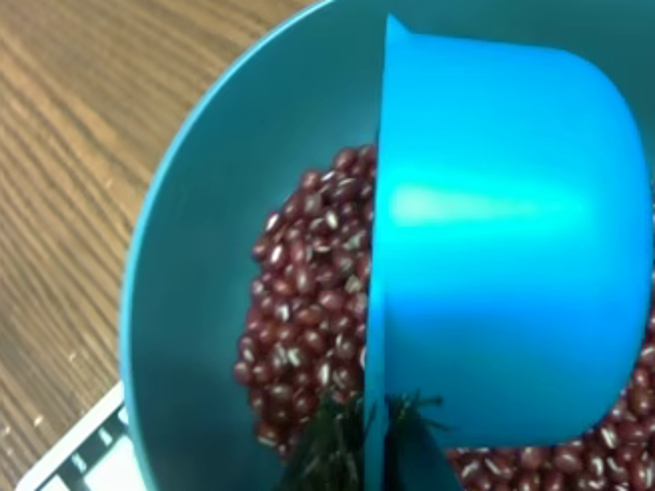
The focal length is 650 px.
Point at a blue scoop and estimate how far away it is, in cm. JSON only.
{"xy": [511, 281], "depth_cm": 9.5}
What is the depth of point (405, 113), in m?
0.100
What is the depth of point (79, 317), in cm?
23.1
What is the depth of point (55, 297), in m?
0.234
